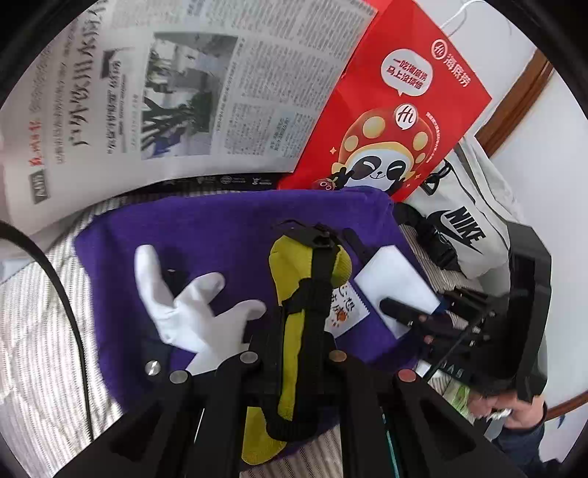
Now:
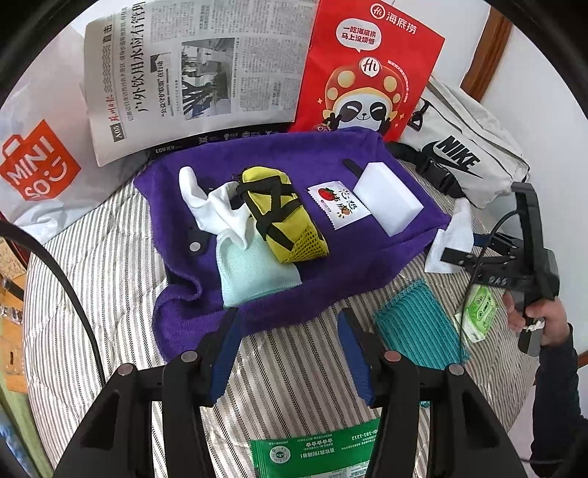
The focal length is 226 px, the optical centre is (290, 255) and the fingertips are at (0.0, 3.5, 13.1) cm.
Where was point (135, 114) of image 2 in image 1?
[68, 152]
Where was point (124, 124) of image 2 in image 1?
[49, 172]
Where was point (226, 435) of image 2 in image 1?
out of view
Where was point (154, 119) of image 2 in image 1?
[95, 159]
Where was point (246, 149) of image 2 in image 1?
[224, 211]
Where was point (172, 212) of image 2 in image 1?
[120, 308]
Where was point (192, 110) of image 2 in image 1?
[153, 145]
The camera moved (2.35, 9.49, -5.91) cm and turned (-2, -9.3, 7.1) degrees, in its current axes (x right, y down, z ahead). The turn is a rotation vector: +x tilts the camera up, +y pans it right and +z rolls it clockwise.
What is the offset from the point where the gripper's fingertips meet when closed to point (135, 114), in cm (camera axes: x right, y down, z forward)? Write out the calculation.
In image 1: (68, 152)
Lens distortion: too large to triangulate
Depth by eye ≈ 16.1 cm
Right of the camera ≈ -16.3 cm
Down from the camera ≈ -14.8 cm
From the fingertips = (right, down, depth) - fingertips = (-16.3, -14.8, 16.1) - (0.0, 3.5, 13.1) = (-16.3, -18.3, 3.0) cm
Is that point where the fingertips would close? no
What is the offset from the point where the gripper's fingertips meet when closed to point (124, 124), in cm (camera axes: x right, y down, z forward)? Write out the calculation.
In image 1: (49, 172)
Lens distortion: too large to triangulate
Depth by eye ≈ 15.2 cm
Right of the camera ≈ -16.8 cm
Down from the camera ≈ -13.2 cm
From the fingertips = (right, down, depth) - fingertips = (-16.8, -13.2, 15.2) - (0.0, 3.5, 13.1) = (-16.8, -16.7, 2.1) cm
Is that point where the fingertips would close? no
